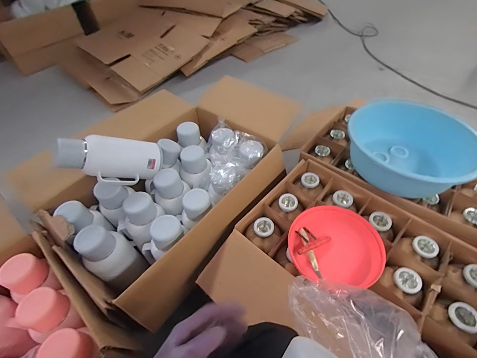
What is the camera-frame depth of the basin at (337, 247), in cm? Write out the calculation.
Edge pixels: (288, 246), (384, 246)
Real size parallel to the image plane ≈ 26.1 cm
Size in pixels = 384 − 288 = 96 px
Focal length ≈ 250 px
Distance from the camera = focal length × real size / size in pixels = 250 × 26.1 / 96 = 68.0 cm
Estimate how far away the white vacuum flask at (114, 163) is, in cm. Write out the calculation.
Edge pixels: (55, 152), (161, 167)
Real size parallel to the image plane ≈ 34.1 cm
Size in pixels = √((161 − 55)² + (167 − 152)²) = 107 px
Distance from the camera = focal length × real size / size in pixels = 250 × 34.1 / 107 = 79.7 cm
